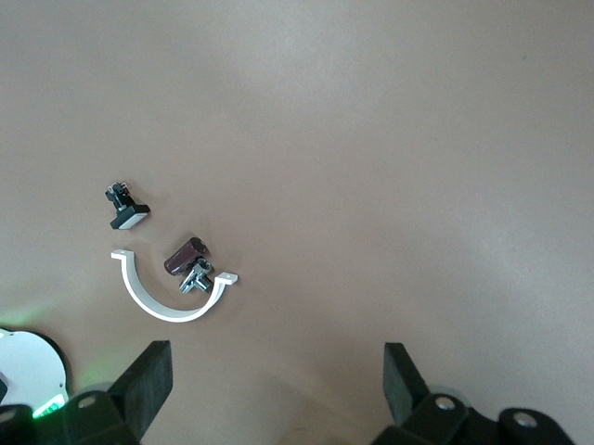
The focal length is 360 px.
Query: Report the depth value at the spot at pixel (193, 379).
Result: about 0.591 m
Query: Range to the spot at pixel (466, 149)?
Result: about 0.441 m
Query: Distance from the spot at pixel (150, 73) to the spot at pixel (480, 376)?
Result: about 0.624 m
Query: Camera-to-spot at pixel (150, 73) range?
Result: about 0.496 m
